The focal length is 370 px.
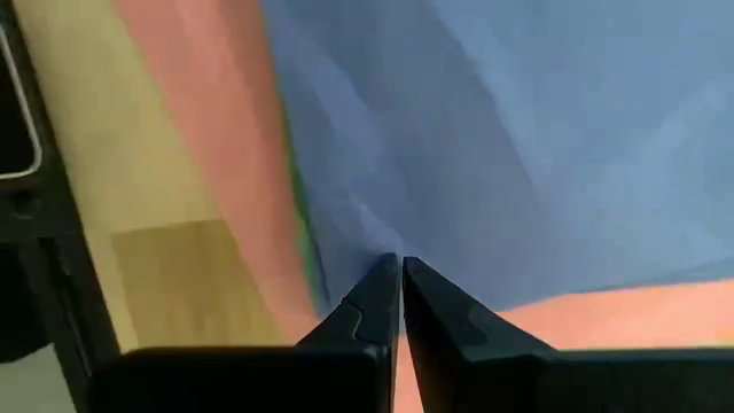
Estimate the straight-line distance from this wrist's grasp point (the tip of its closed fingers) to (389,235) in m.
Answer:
0.012

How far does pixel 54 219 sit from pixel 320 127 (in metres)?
0.081

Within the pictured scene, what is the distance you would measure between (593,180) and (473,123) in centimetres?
4.2

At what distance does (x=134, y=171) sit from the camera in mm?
106

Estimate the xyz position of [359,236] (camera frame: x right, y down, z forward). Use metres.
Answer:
(-0.002, 0.009, 0.113)

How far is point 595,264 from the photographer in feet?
0.391

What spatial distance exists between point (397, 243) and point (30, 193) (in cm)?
10.3

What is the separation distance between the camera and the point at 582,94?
10.8 cm

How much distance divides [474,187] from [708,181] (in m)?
0.075

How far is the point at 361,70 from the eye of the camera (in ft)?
0.339

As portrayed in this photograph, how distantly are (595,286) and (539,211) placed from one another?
33mm

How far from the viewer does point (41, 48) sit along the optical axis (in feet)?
0.323

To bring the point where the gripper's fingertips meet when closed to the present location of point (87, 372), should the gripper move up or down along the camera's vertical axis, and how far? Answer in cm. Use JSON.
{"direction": "down", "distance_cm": 3.4}

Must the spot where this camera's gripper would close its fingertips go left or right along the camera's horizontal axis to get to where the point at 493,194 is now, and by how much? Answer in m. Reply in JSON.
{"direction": "right", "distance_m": 0.028}

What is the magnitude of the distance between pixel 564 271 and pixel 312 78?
0.322 feet

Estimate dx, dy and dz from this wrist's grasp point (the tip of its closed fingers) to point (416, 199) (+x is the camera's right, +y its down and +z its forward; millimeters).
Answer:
(4, -21, 2)

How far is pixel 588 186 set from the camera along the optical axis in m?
0.113

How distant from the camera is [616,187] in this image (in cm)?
11.4

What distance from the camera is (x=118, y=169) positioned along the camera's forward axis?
0.348 ft

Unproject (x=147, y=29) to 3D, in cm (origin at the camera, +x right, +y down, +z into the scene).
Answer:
(-5.9, -4.8, 9.9)

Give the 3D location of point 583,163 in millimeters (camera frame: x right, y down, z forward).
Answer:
(65, -14, 112)

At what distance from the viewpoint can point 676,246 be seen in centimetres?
11.9
